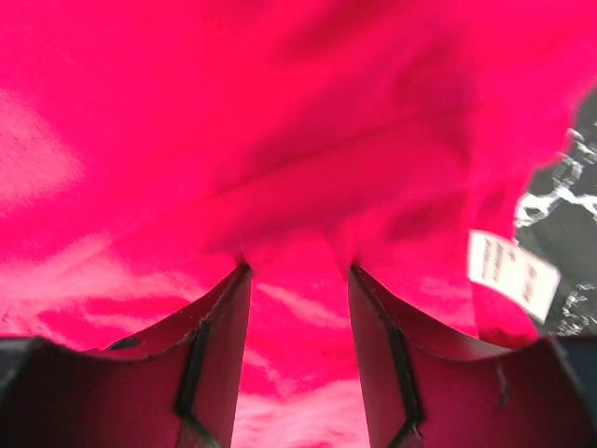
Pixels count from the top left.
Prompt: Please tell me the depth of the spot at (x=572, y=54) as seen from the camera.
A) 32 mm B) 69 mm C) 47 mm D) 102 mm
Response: D) 102 mm

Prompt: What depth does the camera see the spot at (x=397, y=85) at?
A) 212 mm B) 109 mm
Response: B) 109 mm

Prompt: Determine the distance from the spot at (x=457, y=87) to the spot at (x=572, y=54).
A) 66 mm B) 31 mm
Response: B) 31 mm

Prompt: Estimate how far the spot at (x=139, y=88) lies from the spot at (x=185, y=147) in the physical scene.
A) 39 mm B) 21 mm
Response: B) 21 mm

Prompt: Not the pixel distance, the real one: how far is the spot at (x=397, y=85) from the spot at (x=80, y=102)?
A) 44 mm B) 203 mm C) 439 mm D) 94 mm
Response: D) 94 mm

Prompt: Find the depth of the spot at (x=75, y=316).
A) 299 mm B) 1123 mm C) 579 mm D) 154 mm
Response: D) 154 mm

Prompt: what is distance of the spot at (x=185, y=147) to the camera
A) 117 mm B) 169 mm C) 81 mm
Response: A) 117 mm

